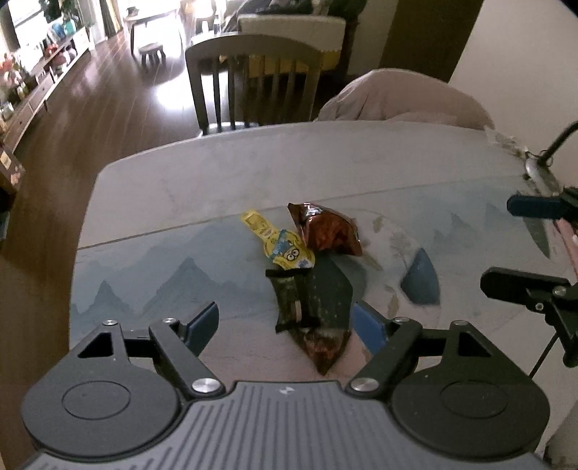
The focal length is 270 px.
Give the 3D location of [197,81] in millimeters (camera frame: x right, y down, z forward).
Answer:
(-301, -540, 765)

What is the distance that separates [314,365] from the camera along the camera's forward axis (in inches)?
11.21

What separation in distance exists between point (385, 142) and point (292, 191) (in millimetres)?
218

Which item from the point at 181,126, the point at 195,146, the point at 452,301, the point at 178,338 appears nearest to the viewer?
the point at 178,338

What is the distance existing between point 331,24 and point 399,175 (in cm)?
149.3

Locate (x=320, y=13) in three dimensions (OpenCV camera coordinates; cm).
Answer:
(21.5, -146.0, 126.1)

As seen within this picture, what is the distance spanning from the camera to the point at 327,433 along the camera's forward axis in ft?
0.14

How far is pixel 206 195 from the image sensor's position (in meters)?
0.37

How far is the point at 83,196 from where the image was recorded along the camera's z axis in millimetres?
1215

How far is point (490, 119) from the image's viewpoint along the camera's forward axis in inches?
22.56

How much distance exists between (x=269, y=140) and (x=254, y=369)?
0.35 m

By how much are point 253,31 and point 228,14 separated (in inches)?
31.29

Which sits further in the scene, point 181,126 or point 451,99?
point 181,126

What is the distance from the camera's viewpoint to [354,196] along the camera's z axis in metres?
0.39

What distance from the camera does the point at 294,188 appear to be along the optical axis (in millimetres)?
390

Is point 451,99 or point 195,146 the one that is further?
point 451,99

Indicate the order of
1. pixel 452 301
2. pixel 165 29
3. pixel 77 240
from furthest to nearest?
pixel 165 29 > pixel 77 240 > pixel 452 301

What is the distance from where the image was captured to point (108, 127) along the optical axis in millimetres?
1480

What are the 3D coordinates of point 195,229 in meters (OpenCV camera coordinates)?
(-0.122, -0.016, 0.347)

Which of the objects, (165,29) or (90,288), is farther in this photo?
(165,29)

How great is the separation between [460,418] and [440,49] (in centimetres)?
239.1

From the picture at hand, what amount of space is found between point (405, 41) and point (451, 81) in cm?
97.1

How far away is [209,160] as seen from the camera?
0.40m
